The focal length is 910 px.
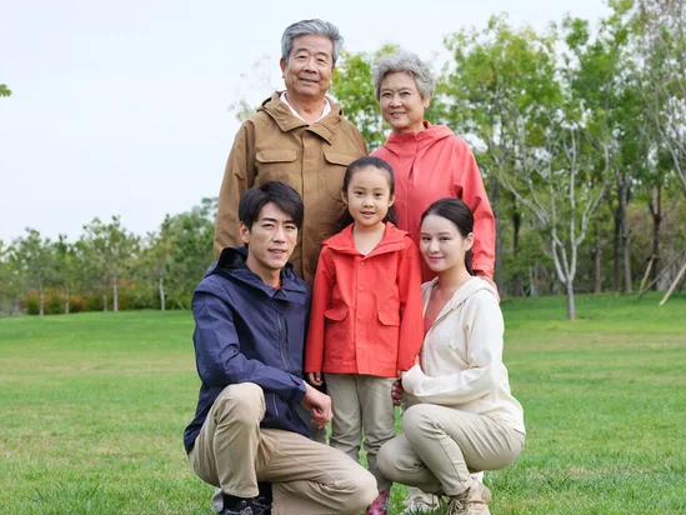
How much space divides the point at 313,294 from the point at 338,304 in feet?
0.57

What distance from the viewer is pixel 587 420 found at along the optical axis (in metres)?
10.1

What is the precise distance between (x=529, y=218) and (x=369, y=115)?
931 centimetres

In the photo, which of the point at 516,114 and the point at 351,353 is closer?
the point at 351,353

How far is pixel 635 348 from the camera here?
19.7 metres

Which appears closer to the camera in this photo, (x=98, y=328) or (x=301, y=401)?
(x=301, y=401)

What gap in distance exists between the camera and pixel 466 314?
14.6 feet

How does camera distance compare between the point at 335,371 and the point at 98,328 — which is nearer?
the point at 335,371

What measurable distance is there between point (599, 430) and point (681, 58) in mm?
25199

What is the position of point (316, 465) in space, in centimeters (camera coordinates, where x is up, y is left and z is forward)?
(-99, 13, 433)

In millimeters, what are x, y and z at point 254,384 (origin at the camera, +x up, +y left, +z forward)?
(-579, 405, 4138)

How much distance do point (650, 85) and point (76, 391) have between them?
86.3ft

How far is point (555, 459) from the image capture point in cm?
712

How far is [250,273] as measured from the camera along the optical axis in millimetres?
4431

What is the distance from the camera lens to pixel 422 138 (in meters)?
4.95

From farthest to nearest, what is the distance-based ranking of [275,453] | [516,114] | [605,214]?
[605,214] → [516,114] → [275,453]

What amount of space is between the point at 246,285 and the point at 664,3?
2986 cm

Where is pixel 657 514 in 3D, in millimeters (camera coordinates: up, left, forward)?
(-1257, -1542, 4439)

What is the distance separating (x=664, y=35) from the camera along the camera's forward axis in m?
31.3

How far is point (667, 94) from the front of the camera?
108 ft

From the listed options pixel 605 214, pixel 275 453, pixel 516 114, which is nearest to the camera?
pixel 275 453

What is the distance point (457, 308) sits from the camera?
451 cm

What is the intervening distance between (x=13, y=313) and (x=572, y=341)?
172 ft
